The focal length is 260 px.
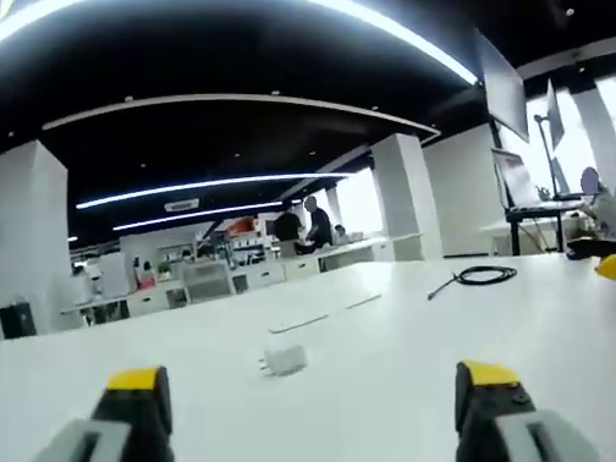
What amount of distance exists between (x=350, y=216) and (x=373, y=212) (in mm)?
711

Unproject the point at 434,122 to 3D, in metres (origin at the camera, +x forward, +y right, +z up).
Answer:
(4.363, 2.492, 2.193)

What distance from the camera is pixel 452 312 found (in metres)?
0.388

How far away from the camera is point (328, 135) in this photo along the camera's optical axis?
4487 millimetres

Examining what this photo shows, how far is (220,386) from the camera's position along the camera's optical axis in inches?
11.35

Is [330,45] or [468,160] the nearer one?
[330,45]

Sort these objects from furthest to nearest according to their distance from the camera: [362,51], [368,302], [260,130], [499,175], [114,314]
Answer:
[260,130]
[362,51]
[114,314]
[499,175]
[368,302]

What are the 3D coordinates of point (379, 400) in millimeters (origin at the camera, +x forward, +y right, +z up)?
(212, 73, -169)

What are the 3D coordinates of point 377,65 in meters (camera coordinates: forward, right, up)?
(2.662, 0.852, 2.091)

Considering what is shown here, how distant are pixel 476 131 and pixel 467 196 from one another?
1.405 metres

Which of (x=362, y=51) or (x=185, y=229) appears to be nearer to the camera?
(x=362, y=51)

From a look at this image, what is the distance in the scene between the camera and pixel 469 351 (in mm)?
247

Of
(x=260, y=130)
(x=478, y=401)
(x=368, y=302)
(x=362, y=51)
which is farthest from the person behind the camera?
(x=260, y=130)

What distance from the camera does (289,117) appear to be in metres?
3.643

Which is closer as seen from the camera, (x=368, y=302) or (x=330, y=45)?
(x=368, y=302)

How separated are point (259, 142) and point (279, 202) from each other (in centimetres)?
257.1

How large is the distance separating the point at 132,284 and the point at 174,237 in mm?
3584

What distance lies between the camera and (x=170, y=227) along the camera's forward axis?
540.6cm

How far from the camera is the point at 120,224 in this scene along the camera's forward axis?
486.3 centimetres

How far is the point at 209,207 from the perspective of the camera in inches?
228.36

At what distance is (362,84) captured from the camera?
3.064 meters

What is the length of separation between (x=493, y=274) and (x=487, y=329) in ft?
1.103

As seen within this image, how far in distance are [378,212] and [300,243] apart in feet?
9.322
